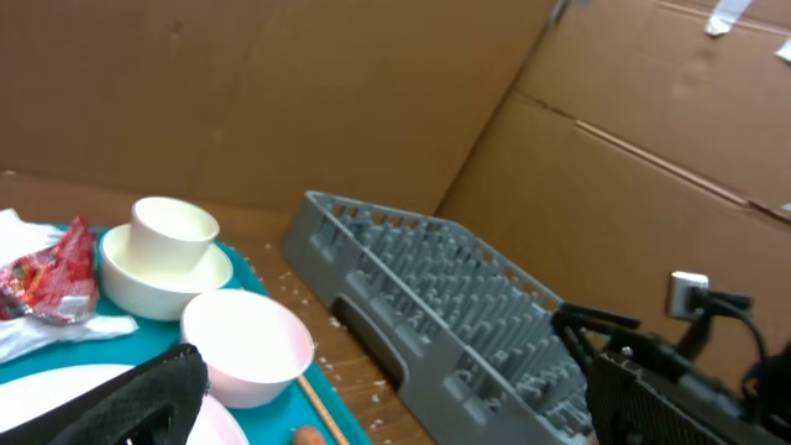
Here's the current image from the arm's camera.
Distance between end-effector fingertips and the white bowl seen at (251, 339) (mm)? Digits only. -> 319
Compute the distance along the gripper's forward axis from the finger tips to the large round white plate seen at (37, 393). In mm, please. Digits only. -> 113
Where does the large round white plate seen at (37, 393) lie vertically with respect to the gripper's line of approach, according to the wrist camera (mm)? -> 141 down
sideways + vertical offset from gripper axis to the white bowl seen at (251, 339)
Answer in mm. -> 135 left, then 190 down
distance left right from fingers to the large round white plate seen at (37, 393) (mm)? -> 233 left
